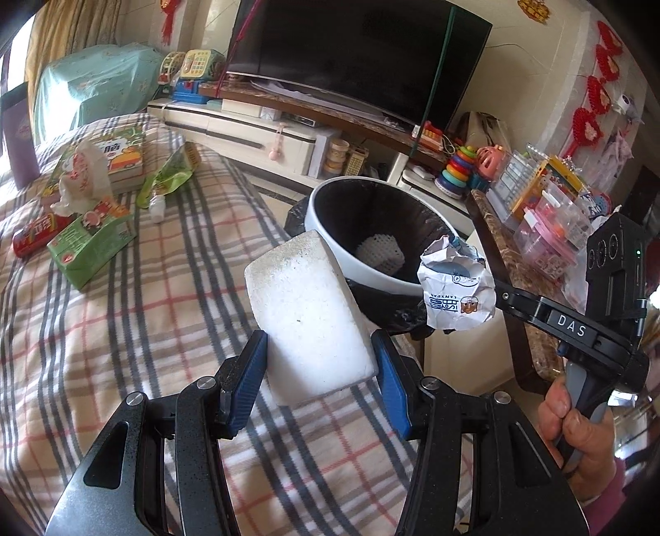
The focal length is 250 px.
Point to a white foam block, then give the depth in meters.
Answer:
(307, 313), 0.110 meters

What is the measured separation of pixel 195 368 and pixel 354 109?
3.964 ft

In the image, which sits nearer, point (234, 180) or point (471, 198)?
point (234, 180)

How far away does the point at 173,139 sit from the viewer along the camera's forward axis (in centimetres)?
35.1

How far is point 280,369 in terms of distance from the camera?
0.11 meters

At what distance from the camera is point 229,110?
3.481 feet

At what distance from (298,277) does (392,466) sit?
14.7cm

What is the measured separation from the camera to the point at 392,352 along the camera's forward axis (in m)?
0.10

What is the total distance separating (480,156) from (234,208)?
1094mm

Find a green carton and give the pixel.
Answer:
(93, 248)

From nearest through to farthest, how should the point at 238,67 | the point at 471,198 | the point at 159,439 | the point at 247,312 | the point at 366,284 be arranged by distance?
the point at 159,439 → the point at 247,312 → the point at 366,284 → the point at 471,198 → the point at 238,67

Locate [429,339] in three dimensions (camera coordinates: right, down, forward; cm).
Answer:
(34.8, 21.5, 72.3)

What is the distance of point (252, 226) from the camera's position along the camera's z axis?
9.75 inches

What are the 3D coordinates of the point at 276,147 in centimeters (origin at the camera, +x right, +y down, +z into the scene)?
(-19.0, -57.5, 107.9)

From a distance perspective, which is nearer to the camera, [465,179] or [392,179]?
[465,179]

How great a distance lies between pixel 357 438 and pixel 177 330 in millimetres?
148

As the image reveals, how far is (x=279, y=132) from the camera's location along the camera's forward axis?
1032mm

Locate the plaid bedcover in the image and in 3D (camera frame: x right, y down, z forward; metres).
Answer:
(124,330), at (-0.143, 0.044, 0.144)

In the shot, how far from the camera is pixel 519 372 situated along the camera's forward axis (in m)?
0.32

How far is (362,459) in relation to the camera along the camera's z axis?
13.5 cm
